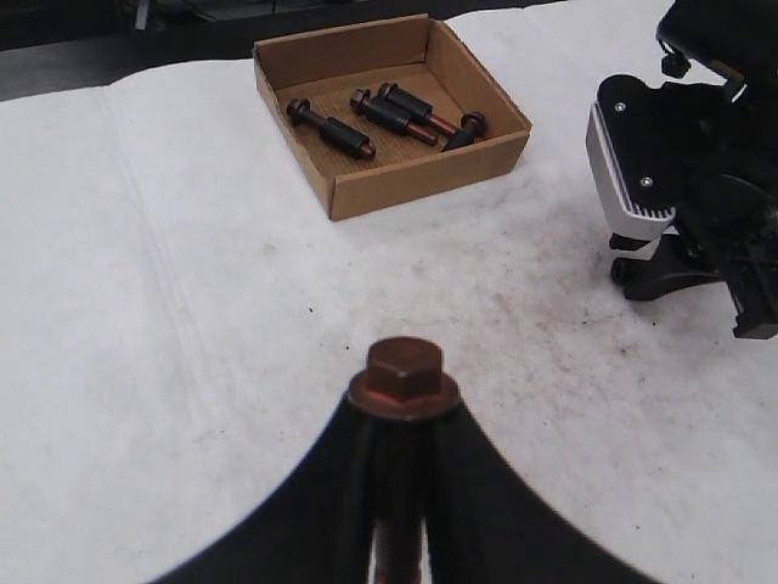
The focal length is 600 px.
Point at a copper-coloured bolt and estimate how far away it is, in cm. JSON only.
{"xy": [404, 371], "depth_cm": 10.0}
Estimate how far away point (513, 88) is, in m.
0.521
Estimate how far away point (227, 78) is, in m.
0.473
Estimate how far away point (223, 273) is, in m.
0.368
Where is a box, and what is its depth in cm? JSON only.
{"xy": [427, 177], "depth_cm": 41.0}
